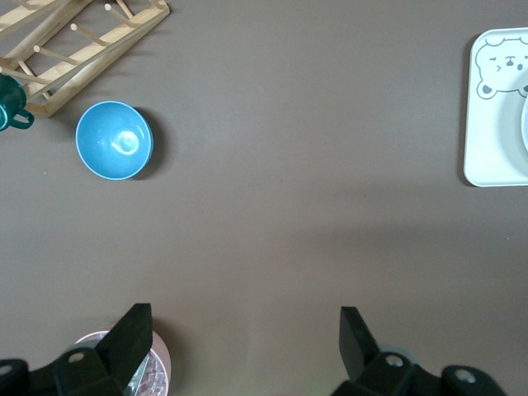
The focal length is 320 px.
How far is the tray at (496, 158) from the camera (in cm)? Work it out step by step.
Actual size: about 26.7 cm
Edge pixels: (495, 30), (495, 186)
Size in the image = 186 - 30 = 156 px
Distance = focal length * actual size / size in the image = 320 * 26.7 / 156 = 54.8 cm
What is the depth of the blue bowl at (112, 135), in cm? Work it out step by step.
Actual size: about 13.0 cm
Edge pixels: (85, 112), (141, 168)
Size in the image = sqrt((141 - 85)^2 + (168 - 112)^2) = 79 px
Distance = focal length * actual size / size in the image = 320 * 13.0 / 79 = 52.7 cm
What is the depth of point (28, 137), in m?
0.609
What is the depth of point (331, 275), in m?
0.622
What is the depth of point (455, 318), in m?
0.623
